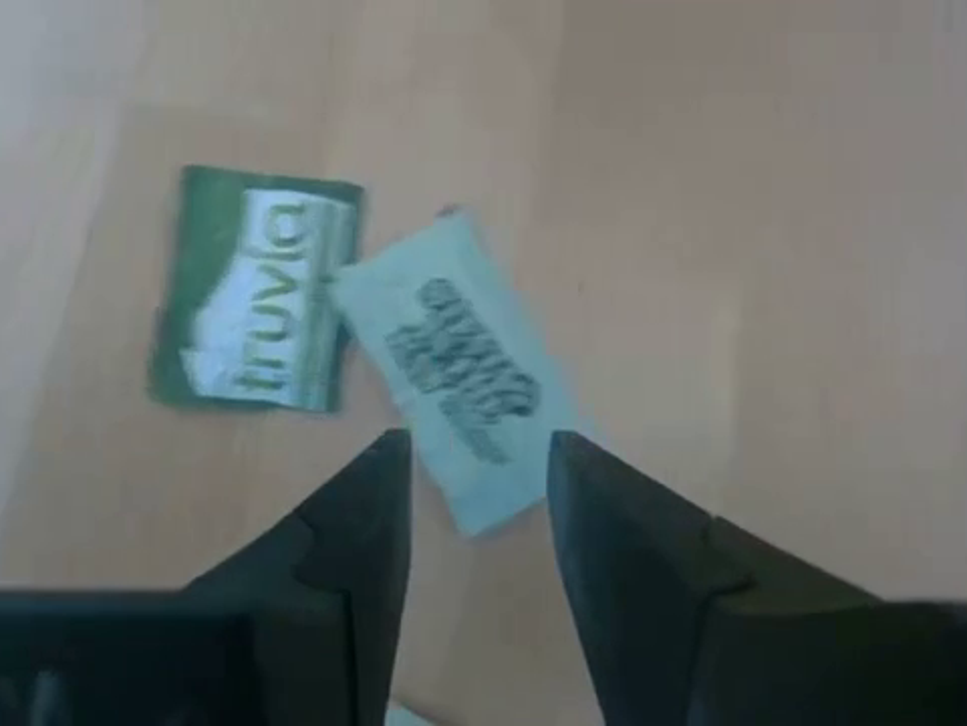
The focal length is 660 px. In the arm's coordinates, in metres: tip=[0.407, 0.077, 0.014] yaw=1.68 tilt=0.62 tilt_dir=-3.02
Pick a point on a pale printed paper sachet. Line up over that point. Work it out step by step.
Pale printed paper sachet: at (462, 370)
Spot straight below the gripper: (466, 483)
Offset right in the image ~ 0.000 m
Offset up in the image ~ 0.023 m
Image right, in the arm's axes = (cos(yaw), sin(yaw)) = (cos(1.68), sin(1.68)) = (-0.109, 0.994)
Image up, in the arm's axes = (-sin(yaw), cos(yaw)) = (-0.994, -0.109)
Move = offset right * image right + offset up * image up = 0.000 * (-0.109, 0.994) + 0.023 * (-0.994, -0.109) = (-0.023, -0.003) m
Goal = tip + move = (0.407, 0.077) + (-0.023, -0.003) = (0.384, 0.074) m
Length of the move = sqrt((-0.023)**2 + (-0.003)**2) = 0.023 m
Lined up before the move (within 0.02 m)? 0.023 >= 0.02, so no
